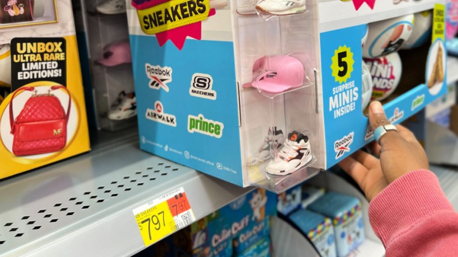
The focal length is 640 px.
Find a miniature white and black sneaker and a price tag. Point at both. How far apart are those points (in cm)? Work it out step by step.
Miniature white and black sneaker: at (283, 1), depth: about 53.1 cm
Price tag: at (163, 216), depth: about 54.9 cm
Offset across the image: about 21.0 cm
Depth offset = 54.9 - 53.1 = 1.8 cm
Total distance = sqrt(offset across the image^2 + depth offset^2) = sqrt(21.0^2 + 1.8^2) = 21.1 cm
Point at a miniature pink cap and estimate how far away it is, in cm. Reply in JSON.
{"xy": [277, 74], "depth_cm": 54.3}
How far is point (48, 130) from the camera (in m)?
0.602
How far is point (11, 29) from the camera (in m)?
0.576
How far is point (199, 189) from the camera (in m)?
0.581
